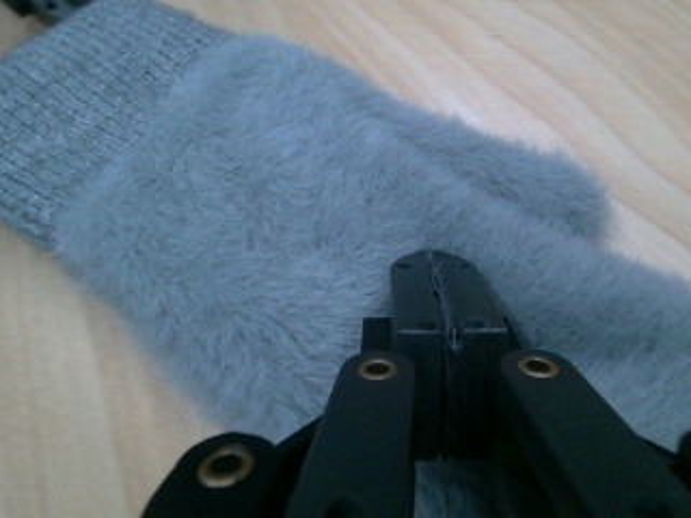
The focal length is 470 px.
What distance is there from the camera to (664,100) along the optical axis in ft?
0.426

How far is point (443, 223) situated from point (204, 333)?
0.196ft

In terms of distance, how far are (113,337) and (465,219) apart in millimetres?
97

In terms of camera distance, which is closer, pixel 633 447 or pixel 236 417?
pixel 633 447

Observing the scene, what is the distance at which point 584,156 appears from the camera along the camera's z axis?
5.03 inches

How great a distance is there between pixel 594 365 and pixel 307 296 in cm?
6.2

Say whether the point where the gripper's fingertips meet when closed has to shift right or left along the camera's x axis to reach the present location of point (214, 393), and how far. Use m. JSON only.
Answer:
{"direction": "left", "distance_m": 0.046}

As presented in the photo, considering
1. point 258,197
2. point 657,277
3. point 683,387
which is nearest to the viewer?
point 683,387

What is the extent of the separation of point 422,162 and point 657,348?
6.7cm

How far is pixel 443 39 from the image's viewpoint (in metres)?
0.154

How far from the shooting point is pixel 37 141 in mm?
137

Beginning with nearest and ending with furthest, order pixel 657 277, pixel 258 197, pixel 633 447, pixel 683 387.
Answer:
pixel 633 447 < pixel 683 387 < pixel 657 277 < pixel 258 197

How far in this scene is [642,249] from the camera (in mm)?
114

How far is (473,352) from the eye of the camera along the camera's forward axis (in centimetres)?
7.5

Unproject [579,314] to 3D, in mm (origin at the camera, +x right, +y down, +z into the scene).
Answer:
(48, 11, 92)

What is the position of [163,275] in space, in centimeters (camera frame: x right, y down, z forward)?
(-4.3, 0.4, 11.5)

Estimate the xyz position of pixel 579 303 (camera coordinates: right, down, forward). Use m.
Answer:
(0.048, 0.009, 0.092)

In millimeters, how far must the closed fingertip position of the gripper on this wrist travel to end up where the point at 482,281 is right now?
22

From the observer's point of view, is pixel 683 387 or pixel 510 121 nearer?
pixel 683 387

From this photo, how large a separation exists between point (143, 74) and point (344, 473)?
0.141 metres

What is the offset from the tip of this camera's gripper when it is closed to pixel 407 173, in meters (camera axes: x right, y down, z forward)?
(-0.003, -0.030, 0.005)

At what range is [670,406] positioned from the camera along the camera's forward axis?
82mm

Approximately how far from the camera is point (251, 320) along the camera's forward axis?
0.104m

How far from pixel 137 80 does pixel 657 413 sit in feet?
0.531

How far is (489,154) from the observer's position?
11.8 centimetres

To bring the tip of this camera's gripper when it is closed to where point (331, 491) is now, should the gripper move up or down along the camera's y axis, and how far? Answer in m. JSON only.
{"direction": "down", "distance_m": 0.016}

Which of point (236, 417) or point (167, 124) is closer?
point (236, 417)
